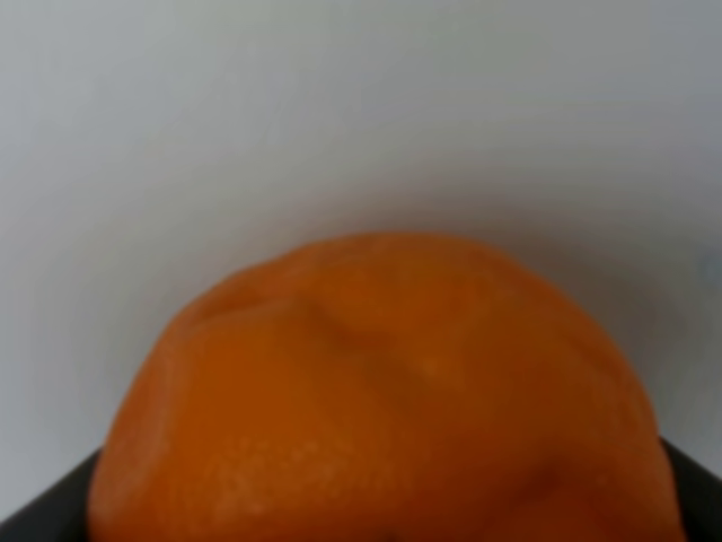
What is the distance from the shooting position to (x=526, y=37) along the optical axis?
10.0 cm

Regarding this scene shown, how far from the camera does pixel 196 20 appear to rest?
3.91 inches

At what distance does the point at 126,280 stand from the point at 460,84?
6.4 cm

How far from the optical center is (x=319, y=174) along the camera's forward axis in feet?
0.353

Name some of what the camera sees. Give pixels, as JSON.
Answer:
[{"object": "orange", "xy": [384, 395]}]

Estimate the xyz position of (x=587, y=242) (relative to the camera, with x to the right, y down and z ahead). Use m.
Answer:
(0.038, -0.006, 0.113)

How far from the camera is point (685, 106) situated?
0.338ft

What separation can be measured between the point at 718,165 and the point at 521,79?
0.034 meters

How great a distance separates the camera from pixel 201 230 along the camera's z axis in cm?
11.2

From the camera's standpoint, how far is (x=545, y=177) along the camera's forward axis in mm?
108

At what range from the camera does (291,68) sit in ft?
0.332

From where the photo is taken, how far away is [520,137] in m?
0.105

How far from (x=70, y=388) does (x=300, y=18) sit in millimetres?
77

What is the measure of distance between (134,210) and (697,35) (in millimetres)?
89

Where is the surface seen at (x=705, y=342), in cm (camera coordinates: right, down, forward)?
(6.0, 1.2, 12.0)
